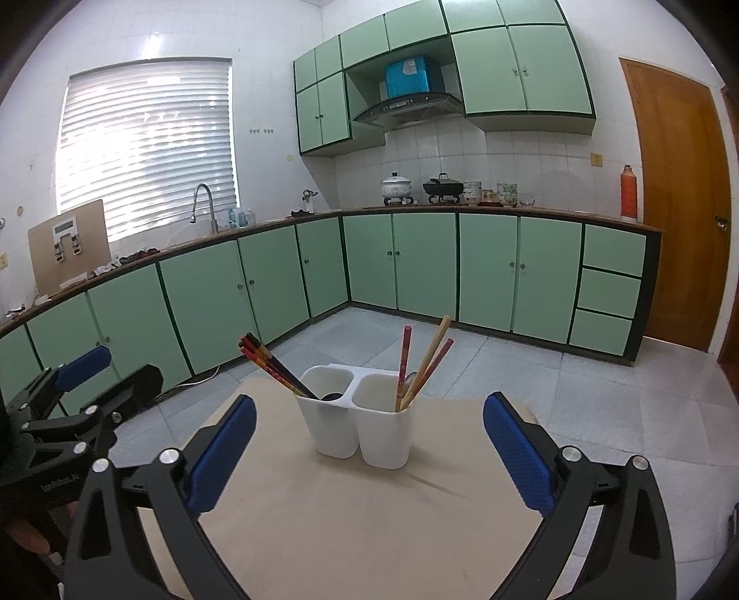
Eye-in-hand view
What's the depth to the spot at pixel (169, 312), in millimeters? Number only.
1240
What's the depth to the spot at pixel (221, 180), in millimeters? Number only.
1776
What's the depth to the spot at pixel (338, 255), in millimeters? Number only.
2179
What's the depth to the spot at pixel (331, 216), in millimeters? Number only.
2036
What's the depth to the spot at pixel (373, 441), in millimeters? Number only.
331
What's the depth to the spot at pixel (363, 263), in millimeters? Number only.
2137
